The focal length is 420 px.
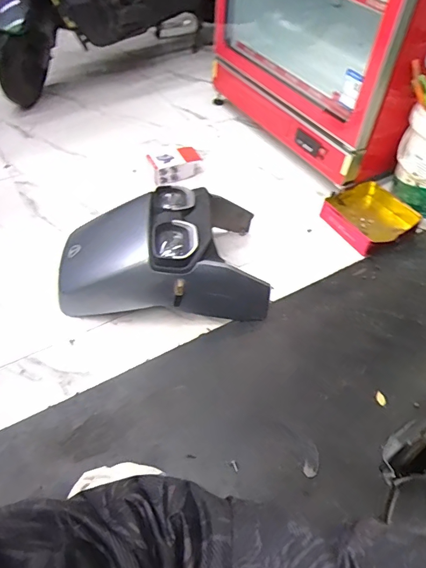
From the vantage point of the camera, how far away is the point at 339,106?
1.408 metres

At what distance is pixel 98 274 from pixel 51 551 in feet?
2.909

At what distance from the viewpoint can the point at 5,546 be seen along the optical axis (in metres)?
0.257

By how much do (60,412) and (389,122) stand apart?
1.277 meters

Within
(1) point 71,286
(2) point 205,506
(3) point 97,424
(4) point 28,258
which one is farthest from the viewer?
(4) point 28,258

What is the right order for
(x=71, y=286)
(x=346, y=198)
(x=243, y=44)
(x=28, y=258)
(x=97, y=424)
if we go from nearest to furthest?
1. (x=97, y=424)
2. (x=71, y=286)
3. (x=28, y=258)
4. (x=346, y=198)
5. (x=243, y=44)

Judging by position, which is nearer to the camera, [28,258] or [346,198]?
[28,258]

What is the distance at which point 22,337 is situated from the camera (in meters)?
1.085

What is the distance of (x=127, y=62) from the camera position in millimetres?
2002

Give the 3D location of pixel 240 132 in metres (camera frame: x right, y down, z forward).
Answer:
(0.119, -0.664, 1.860)

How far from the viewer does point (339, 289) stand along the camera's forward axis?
1288 millimetres

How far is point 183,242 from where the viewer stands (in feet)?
3.603

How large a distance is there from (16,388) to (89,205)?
27.48 inches

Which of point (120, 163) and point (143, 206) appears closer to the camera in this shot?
point (143, 206)

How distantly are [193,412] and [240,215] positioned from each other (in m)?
0.632

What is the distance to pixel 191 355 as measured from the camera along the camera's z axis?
3.563 ft

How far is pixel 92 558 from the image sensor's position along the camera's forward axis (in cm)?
27.7

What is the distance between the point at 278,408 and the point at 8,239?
992 millimetres

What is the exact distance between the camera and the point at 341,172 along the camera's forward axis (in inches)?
56.69

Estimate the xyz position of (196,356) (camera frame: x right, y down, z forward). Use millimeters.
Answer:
(-42, 186, 1082)

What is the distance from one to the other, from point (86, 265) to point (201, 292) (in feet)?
1.063

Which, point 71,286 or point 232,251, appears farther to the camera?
point 232,251

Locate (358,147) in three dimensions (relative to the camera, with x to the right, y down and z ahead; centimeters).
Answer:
(47.2, -44.4, 137.5)
